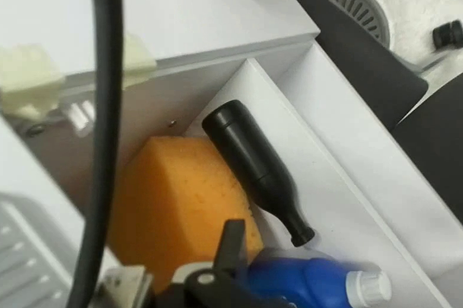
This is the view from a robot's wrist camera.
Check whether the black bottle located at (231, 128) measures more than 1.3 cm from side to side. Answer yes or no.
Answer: Yes.
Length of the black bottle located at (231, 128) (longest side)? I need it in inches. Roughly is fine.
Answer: ~4 in.
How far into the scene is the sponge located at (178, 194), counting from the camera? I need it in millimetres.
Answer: ~273 mm.
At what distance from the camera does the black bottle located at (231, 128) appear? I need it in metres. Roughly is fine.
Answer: ~0.29 m.
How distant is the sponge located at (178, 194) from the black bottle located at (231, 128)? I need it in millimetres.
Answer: ~56 mm.
